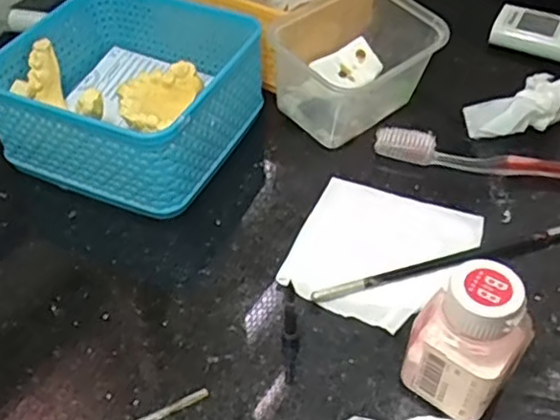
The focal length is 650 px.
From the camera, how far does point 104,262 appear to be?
35.4cm

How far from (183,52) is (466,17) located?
1.133ft

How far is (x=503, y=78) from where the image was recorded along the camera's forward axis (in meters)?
0.485

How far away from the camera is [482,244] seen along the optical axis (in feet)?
1.180

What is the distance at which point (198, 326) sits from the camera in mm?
326

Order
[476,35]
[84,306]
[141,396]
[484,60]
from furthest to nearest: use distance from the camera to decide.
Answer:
[476,35], [484,60], [84,306], [141,396]

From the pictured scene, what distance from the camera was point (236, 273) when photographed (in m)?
0.349

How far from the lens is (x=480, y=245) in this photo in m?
0.357

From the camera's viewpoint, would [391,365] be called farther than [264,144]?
No

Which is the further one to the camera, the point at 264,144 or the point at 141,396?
the point at 264,144

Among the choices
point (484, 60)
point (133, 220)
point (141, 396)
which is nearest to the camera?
point (141, 396)

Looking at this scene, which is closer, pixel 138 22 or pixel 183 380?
pixel 183 380

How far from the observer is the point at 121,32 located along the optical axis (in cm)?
45.5

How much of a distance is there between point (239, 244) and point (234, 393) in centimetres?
9.1

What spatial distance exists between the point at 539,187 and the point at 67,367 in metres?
0.287

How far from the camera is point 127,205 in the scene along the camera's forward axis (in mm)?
375

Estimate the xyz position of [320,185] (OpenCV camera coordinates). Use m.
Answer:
(0.025, -0.015, 0.393)

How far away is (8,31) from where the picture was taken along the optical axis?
532 mm

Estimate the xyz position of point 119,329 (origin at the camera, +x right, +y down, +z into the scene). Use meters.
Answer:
(-0.080, 0.060, 0.325)

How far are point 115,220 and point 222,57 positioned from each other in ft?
0.446

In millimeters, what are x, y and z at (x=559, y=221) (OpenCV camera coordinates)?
(162, 7, 374)

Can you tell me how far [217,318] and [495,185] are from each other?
0.189 m

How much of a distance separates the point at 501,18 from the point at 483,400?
365 millimetres
